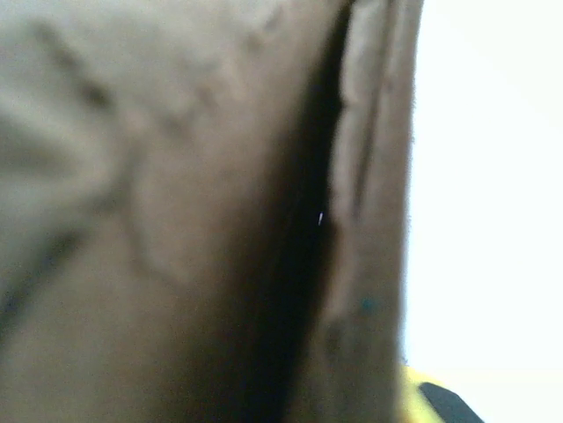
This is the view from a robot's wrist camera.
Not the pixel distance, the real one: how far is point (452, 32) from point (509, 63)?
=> It comes to 5.7 centimeters.
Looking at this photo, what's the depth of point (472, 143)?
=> The camera is 25.5 centimeters from point (472, 143).
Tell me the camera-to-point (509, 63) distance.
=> Approximately 30.1 centimeters.
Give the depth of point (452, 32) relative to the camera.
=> Maybe 31.6 centimeters.
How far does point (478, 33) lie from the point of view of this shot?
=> It's roughly 31.8 centimeters from the lens.
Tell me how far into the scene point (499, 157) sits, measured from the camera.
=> That's 25.0 centimeters.
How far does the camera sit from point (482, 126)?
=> Estimated at 26.4 centimeters.
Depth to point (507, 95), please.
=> It's about 28.2 centimeters away.
